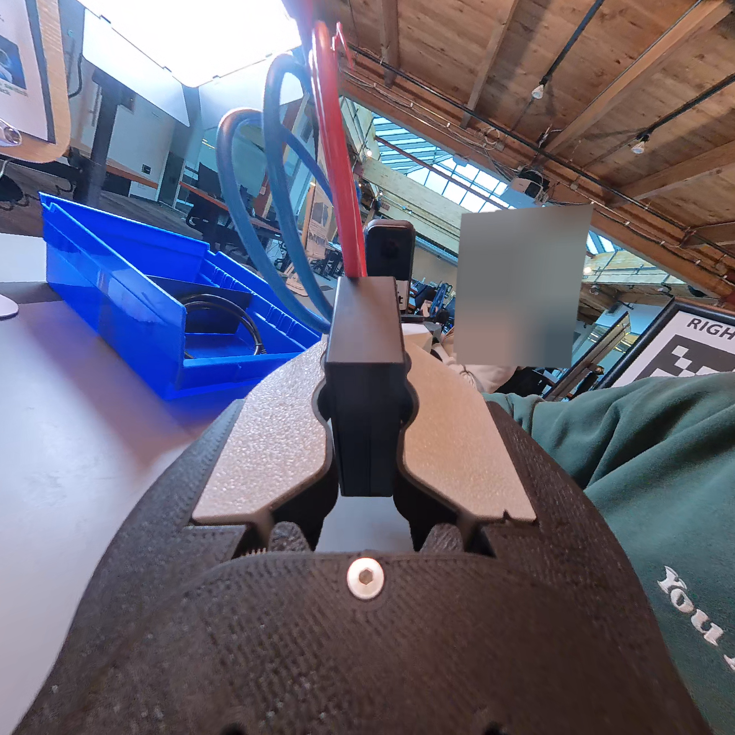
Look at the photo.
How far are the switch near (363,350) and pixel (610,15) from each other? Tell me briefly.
Looks like 4.1m.
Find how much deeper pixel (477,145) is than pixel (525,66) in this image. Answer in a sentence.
Pixel (477,145) sits 1.1m further back.
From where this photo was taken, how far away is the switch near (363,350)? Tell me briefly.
About 0.1m.
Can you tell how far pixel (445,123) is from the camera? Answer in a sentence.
The camera is 4.4m from pixel (445,123).
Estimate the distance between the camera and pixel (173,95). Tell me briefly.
Looks like 0.6m.
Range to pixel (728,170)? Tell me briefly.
3.1m, roughly.
